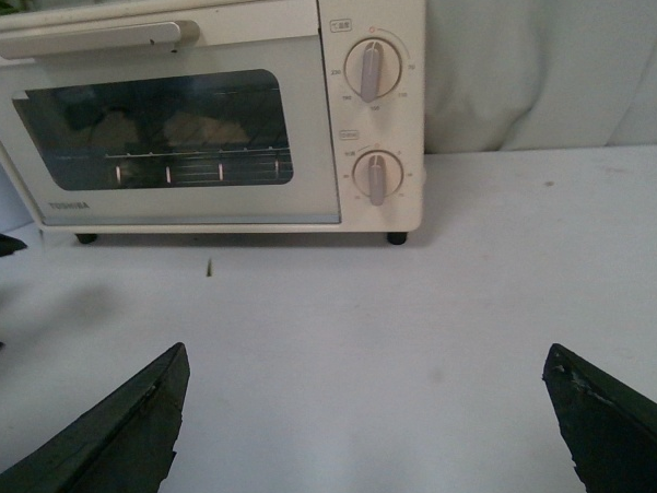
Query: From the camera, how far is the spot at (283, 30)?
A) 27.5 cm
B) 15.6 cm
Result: A
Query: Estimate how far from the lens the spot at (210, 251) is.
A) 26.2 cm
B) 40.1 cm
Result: B
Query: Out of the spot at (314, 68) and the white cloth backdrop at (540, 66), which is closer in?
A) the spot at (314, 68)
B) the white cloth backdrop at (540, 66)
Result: A
